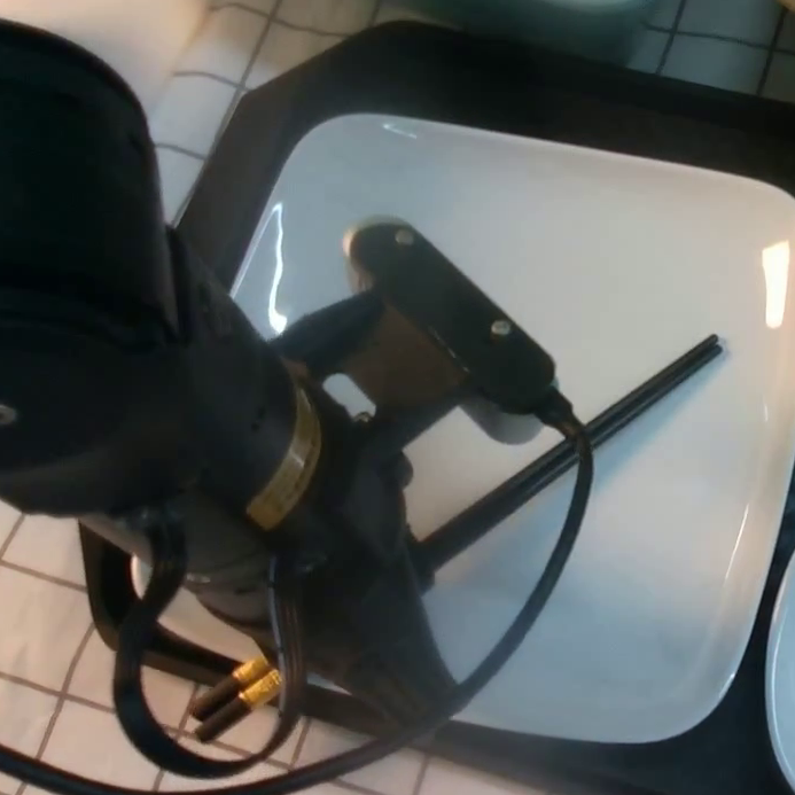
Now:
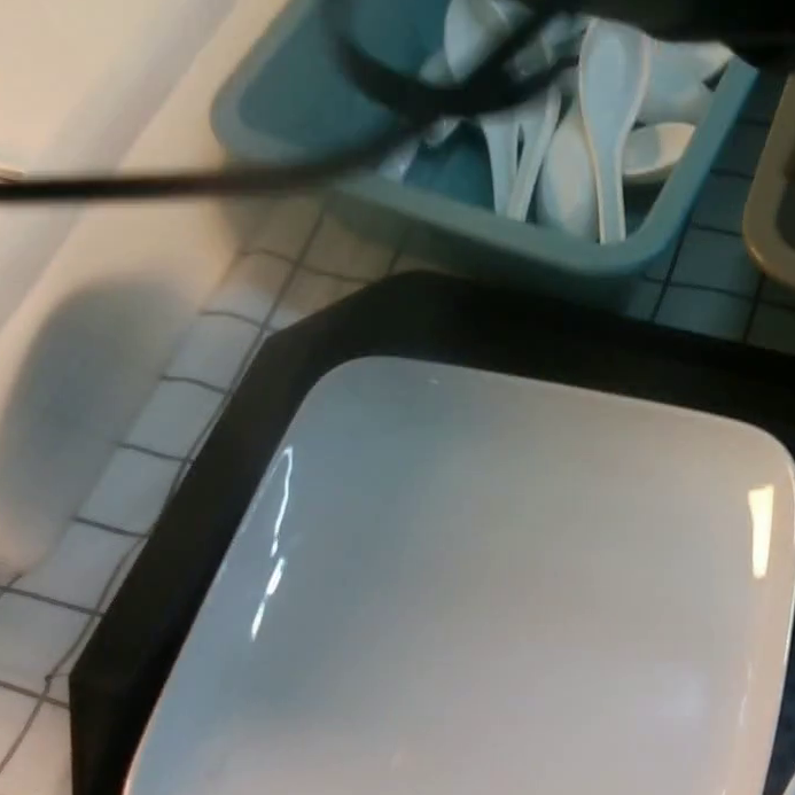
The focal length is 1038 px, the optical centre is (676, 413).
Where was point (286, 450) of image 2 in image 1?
[272, 211]
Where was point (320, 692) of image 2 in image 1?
hidden
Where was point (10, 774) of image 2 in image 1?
[21, 545]
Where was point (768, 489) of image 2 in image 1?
[783, 247]
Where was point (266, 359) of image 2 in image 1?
[242, 122]
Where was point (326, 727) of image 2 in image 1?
hidden
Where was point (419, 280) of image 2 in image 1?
[403, 31]
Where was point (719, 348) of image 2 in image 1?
[731, 100]
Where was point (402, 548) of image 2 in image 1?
hidden
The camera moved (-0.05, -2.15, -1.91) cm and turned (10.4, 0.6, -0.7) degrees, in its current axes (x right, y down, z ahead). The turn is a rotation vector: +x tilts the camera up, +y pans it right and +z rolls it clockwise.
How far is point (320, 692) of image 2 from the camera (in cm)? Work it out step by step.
Same point in image 1: hidden, so can't triangulate
Depth ≈ 43.1 cm
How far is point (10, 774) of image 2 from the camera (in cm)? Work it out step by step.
Same point in image 1: (21, 545)
Lens distortion: small
Corrected for the turn = (21, 545) rotated by (-10.4, -0.6, 0.7) degrees = (-24, 736)
Shift in y = 736 − 774 = -38 px
Pixels from centre = 736 − 413 = 323 px
Depth = (focal length × move down − pixels from centre × move ahead) / shift = (1038 × (-2.15) − 323 × (-1.91)) / (-38) = (-2231.7 − (-616.93)) / (-38) = -1614.77 / (-38) = 42.5 cm
